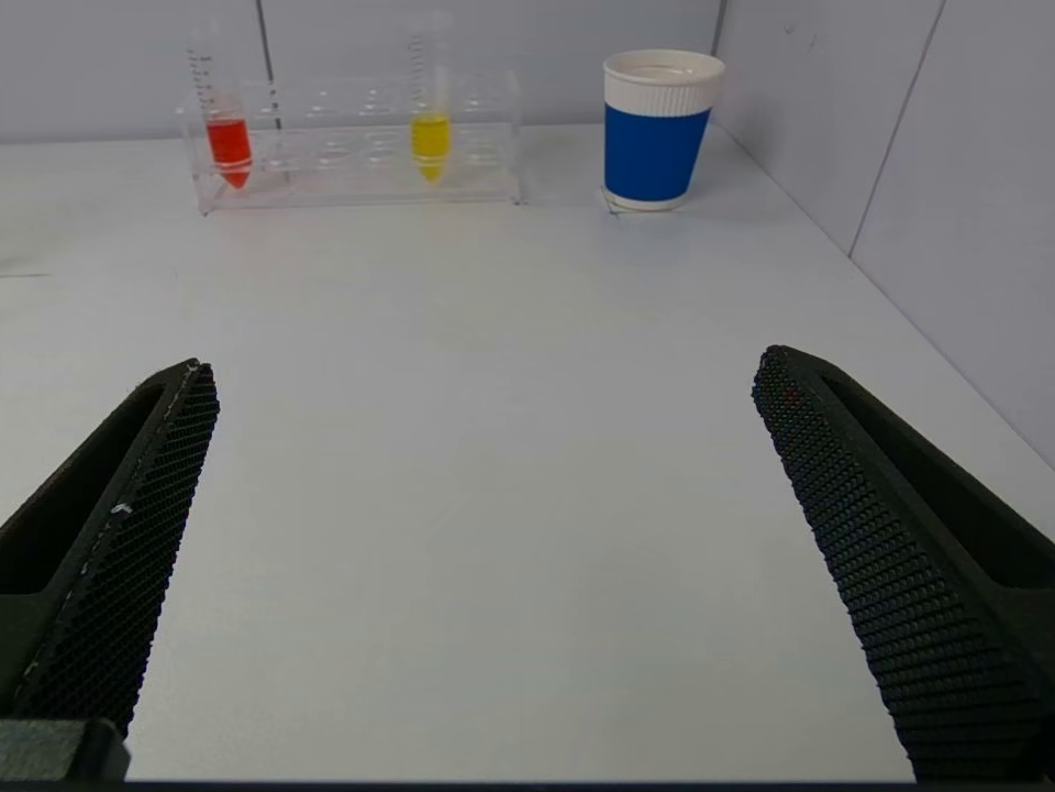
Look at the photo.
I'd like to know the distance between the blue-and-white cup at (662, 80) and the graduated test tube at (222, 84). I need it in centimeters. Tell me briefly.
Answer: About 32.6 centimetres.
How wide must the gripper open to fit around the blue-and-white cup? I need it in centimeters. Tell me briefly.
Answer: About 6.4 centimetres across.
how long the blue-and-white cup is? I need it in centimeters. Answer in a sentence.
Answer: I'd guess 10.8 centimetres.
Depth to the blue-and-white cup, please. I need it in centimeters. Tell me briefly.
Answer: Looks like 44.3 centimetres.
